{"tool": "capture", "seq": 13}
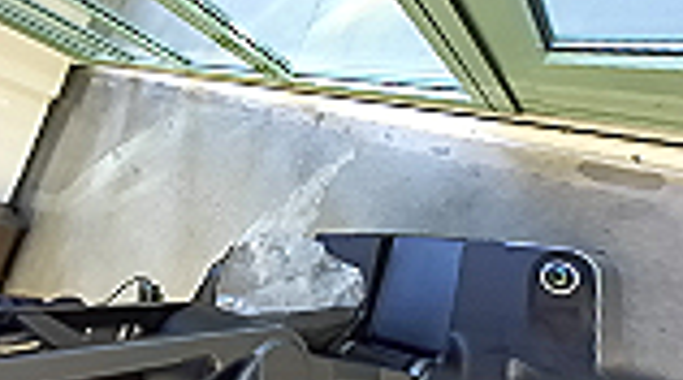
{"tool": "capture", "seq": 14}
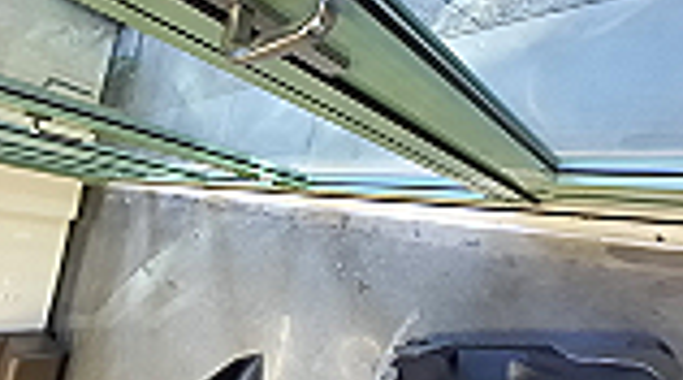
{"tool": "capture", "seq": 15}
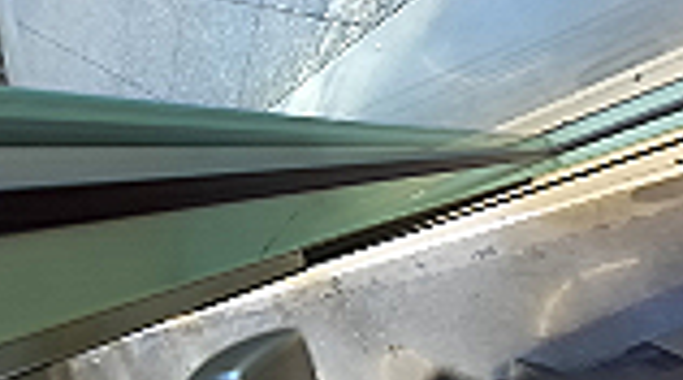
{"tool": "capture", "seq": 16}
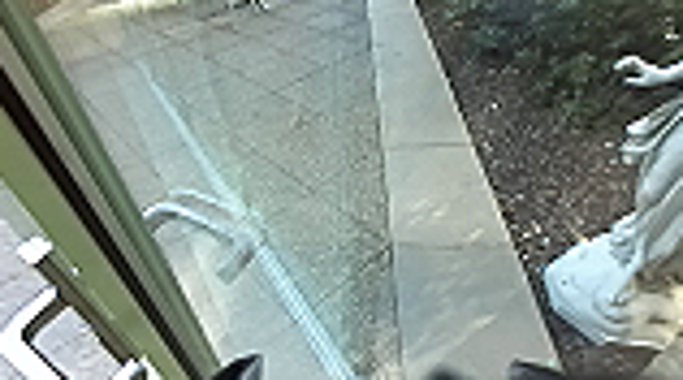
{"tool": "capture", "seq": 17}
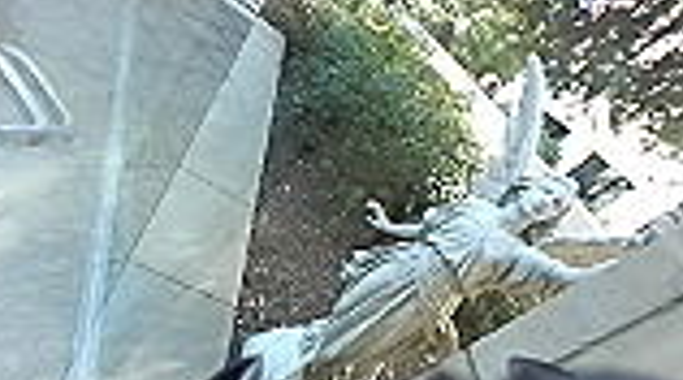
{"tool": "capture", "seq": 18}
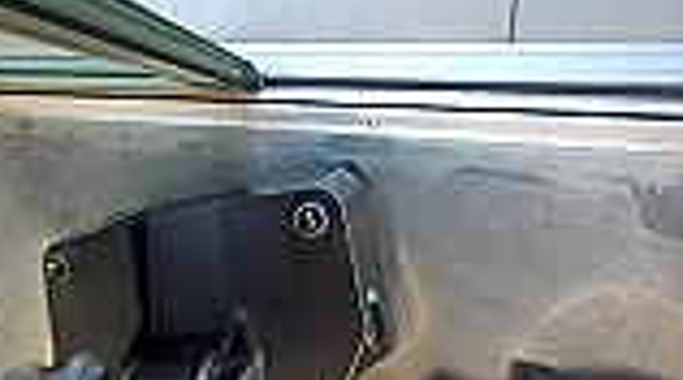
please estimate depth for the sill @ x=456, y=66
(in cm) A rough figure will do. 79 centimeters.
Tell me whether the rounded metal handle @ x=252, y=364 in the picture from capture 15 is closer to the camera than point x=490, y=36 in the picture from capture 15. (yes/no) Yes.
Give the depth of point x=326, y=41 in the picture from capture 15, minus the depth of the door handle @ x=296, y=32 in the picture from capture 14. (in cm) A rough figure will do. 76 centimeters.
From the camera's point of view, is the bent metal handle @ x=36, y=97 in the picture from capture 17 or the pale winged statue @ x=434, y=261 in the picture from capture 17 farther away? The bent metal handle.
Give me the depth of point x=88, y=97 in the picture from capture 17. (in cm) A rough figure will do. 166 centimeters.
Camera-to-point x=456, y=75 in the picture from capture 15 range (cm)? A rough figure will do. 108 centimeters.
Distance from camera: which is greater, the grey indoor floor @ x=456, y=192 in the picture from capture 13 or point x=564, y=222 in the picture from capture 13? The grey indoor floor @ x=456, y=192 in the picture from capture 13.
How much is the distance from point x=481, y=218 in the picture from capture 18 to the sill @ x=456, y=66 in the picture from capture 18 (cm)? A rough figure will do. 31 centimeters.
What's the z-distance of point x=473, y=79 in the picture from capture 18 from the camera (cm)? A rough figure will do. 78 centimeters.
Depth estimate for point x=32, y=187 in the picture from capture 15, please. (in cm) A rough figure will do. 12 centimeters.
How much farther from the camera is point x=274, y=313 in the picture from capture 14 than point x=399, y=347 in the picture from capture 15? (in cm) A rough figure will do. 52 centimeters.
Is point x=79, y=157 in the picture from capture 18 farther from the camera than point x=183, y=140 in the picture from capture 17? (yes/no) No.
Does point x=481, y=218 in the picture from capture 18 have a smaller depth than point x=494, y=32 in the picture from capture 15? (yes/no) Yes.
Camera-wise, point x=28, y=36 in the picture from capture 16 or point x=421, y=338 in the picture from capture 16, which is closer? Point x=28, y=36 in the picture from capture 16.
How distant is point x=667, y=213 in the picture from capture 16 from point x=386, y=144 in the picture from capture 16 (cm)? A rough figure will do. 112 centimeters.
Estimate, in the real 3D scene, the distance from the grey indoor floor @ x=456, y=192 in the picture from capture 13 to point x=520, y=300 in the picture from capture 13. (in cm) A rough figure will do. 43 centimeters.
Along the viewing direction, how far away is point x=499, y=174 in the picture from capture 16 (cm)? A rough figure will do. 167 centimeters.
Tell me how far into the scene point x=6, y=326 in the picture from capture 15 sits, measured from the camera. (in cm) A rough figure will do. 13 centimeters.
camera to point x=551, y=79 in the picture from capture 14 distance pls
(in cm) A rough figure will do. 122 centimeters.
